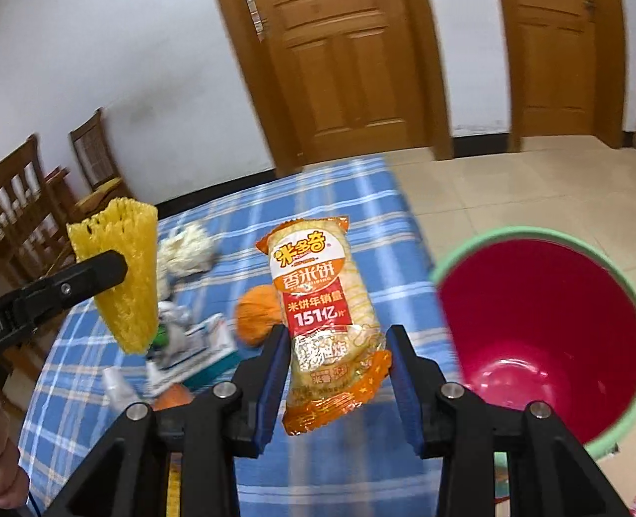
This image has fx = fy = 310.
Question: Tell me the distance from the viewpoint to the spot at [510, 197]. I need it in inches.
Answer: About 44.7 in

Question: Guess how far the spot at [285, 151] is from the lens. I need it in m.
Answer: About 1.650 m

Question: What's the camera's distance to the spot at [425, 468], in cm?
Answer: About 14.0 cm

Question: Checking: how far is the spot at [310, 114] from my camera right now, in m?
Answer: About 1.646 m

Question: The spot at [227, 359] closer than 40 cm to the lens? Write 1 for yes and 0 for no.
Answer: 1

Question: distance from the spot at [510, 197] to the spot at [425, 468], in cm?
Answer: About 132.6 cm

